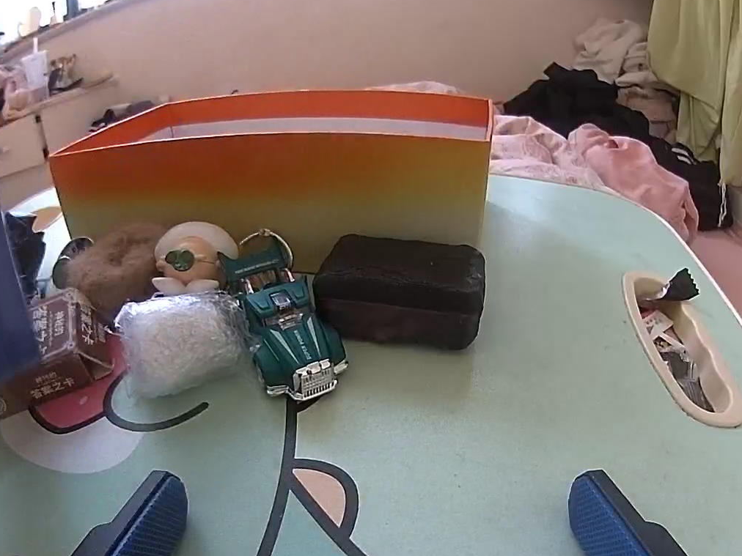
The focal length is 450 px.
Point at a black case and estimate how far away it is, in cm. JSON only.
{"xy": [380, 289], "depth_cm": 16.0}
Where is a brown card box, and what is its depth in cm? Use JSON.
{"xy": [62, 362], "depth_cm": 13.4}
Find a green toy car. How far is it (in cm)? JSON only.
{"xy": [298, 359], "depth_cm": 14.2}
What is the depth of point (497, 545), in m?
0.11
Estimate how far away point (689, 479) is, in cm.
12.0
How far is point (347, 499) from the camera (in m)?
0.12
